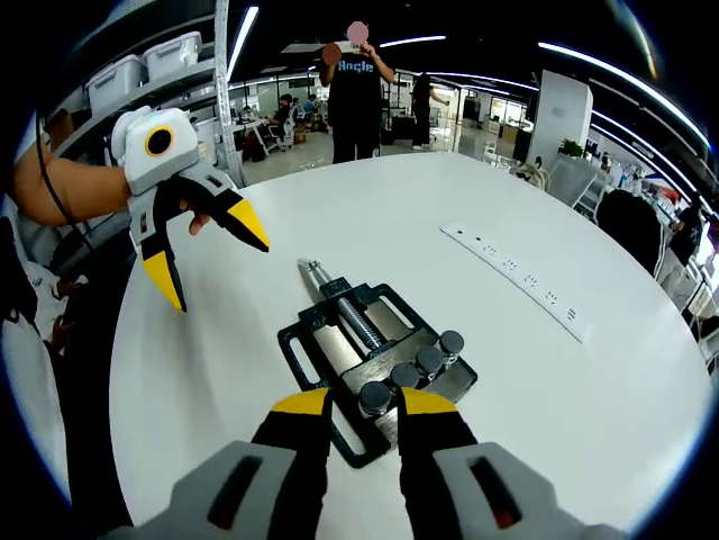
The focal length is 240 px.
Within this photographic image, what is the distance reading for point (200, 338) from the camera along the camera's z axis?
0.223 m

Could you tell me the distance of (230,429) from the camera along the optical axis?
0.155 meters

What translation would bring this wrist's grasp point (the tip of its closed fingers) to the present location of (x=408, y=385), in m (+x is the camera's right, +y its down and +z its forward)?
(0.024, 0.005, 0.011)

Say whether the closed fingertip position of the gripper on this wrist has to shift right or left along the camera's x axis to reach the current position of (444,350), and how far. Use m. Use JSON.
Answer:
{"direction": "right", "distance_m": 0.053}

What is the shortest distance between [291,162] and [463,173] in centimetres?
320.1

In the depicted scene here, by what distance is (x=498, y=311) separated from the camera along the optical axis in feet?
0.839

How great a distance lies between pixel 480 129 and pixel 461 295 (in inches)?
252.43

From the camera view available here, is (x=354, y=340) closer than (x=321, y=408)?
No

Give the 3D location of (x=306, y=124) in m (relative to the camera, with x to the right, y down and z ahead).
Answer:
(-1.329, -3.596, 4.608)

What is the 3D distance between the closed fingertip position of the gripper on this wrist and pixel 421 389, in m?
0.045

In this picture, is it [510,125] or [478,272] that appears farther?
[510,125]

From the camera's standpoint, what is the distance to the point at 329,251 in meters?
0.338

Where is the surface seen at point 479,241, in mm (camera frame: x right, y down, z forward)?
(195, -62, 363)

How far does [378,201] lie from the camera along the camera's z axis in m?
0.461

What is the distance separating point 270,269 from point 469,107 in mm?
6760

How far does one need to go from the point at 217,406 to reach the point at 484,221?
0.509 m

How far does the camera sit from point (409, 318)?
247 millimetres

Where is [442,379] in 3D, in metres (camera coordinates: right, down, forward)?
(0.057, 0.073, 0.154)

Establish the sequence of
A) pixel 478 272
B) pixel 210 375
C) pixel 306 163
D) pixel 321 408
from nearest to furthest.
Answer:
pixel 321 408
pixel 210 375
pixel 478 272
pixel 306 163

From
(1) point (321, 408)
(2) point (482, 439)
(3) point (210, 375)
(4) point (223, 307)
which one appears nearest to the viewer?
(1) point (321, 408)

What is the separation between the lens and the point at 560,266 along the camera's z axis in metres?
0.322

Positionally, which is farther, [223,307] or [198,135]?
[198,135]

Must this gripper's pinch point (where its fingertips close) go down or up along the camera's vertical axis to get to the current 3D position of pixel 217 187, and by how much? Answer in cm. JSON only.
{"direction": "up", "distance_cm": 14.3}

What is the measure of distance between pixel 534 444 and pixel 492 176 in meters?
0.788

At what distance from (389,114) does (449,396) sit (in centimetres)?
524.8

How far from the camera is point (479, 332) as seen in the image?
0.235 metres

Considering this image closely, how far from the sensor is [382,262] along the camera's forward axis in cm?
32.0
